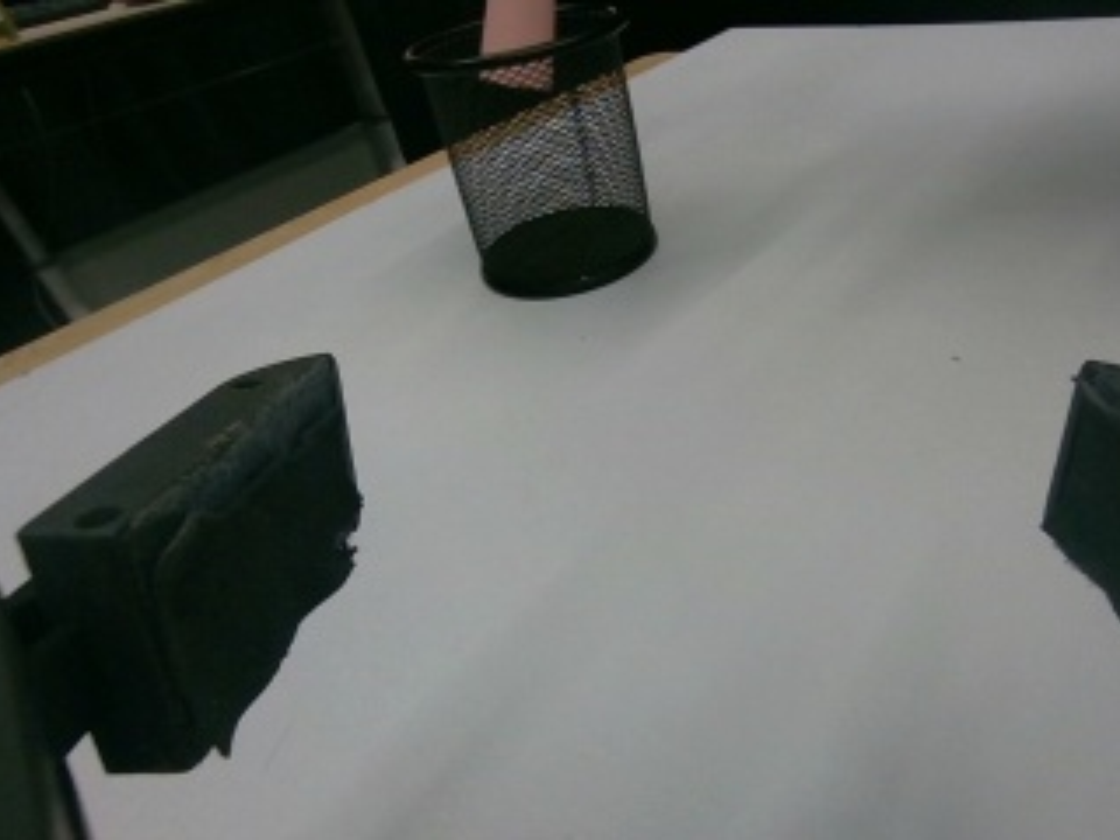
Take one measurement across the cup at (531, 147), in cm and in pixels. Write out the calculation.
True size ≈ 7.6 cm
Endpoints: (450, 160), (633, 132)
Size in the image = √((633 - 450)² + (160 - 132)²) = 185 px
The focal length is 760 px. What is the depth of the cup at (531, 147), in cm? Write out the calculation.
Distance = focal length × true size / size in the image = 760 × 7.6 / 185 = 31.2 cm
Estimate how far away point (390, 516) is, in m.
0.232
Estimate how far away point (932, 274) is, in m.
0.295
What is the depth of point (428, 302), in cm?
34.8
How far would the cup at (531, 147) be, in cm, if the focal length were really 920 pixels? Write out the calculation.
Distance = focal length × true size / size in the image = 920 × 7.6 / 185 = 37.8 cm
